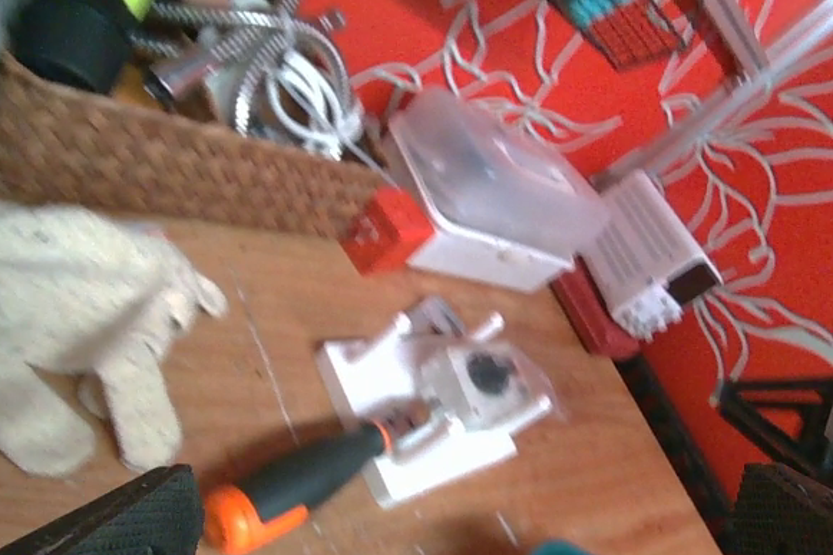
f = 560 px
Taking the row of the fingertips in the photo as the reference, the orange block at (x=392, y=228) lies above it.
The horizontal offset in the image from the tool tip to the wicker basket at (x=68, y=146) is 22.0 centimeters to the left.
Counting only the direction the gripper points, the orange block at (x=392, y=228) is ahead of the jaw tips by 39.0 centimeters.
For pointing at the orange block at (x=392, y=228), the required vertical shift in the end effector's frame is down.
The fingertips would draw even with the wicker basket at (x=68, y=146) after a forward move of 23.5 centimeters.
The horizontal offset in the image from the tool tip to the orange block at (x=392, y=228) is 6.5 centimeters to the left.
